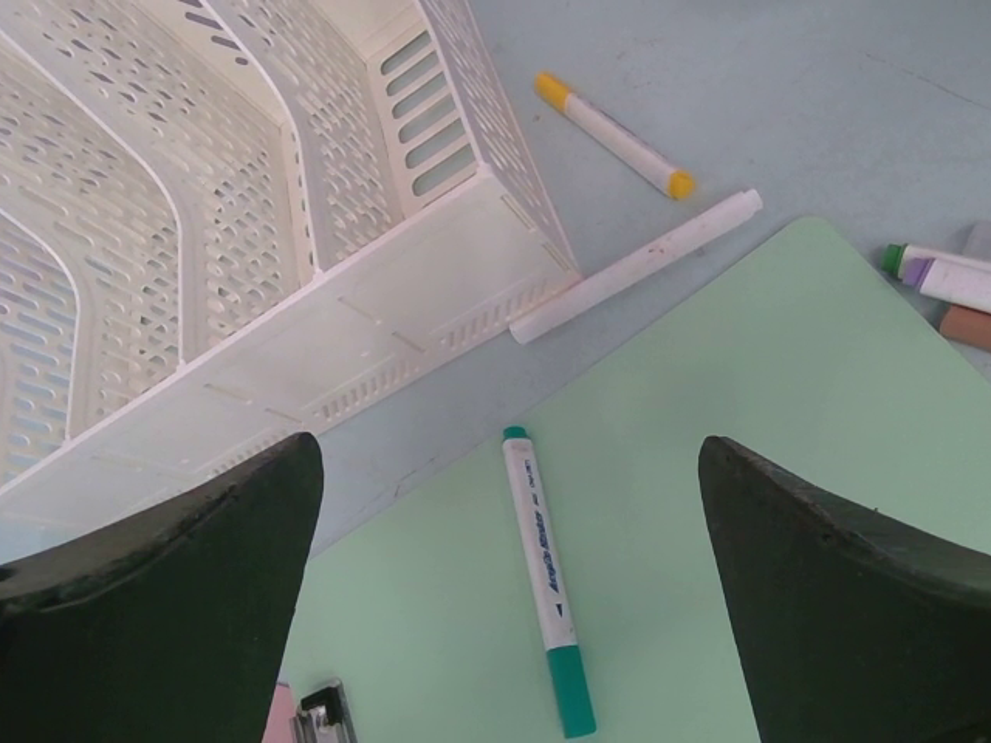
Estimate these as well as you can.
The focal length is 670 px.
Q1. Where along the depth axis is the green sheet @ (795,362), counting from the camera (cm)? Leave out the unit.
A1. 25.2

Q2. Relative to my gripper, is the green sheet @ (795,362) on the left or the right?
A2. right

Q3. Where does the white marker @ (734,209) sit laterally compared with the fingertips (cm)?
A3. 9.5 right

Q4. Estimate how far from the lens the white marker @ (734,209) is. In cm, please. Leave out the unit.
A4. 27.8

